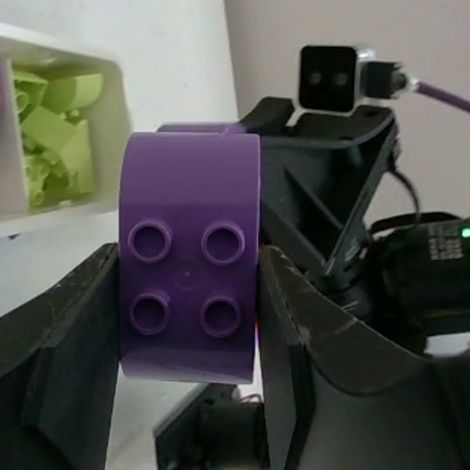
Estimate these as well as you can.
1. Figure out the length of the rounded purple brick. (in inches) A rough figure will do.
roughly 2 inches
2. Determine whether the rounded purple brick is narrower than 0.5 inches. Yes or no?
no
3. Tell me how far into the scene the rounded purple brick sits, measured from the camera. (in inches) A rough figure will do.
roughly 5 inches
